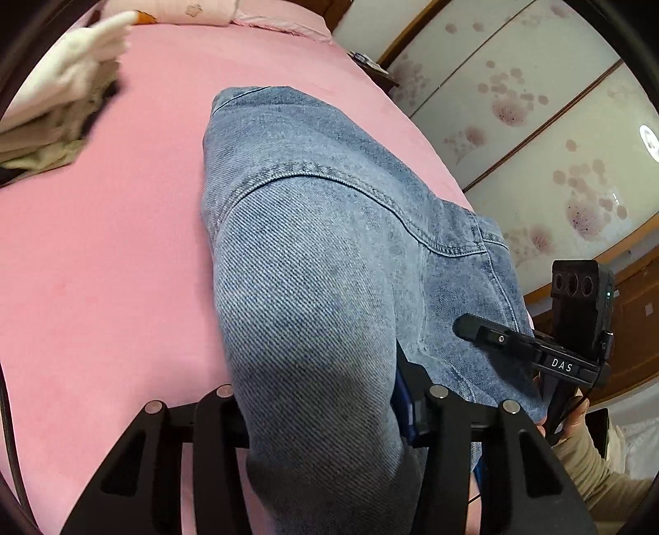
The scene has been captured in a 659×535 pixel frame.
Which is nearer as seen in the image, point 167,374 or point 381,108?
point 167,374

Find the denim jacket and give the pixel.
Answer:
(329, 230)

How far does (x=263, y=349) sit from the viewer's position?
0.067m

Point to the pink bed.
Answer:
(107, 263)

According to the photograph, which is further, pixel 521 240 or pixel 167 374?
pixel 521 240

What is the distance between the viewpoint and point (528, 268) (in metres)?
1.051

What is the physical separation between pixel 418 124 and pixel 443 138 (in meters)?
0.262

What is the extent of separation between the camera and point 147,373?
17.7cm

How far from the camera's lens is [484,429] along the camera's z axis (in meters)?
0.062

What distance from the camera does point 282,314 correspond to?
70mm

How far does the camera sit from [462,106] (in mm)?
1169

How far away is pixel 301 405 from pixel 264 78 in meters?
0.758

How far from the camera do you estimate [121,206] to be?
0.732 feet

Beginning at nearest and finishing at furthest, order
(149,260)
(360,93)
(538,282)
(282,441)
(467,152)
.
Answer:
(282,441) < (149,260) < (360,93) < (538,282) < (467,152)

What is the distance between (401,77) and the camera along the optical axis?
1508mm

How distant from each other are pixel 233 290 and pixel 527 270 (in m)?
1.471

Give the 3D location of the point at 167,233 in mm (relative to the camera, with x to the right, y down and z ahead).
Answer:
(-184, -53, 245)

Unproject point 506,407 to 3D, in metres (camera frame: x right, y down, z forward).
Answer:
(0.061, 0.043, 0.063)
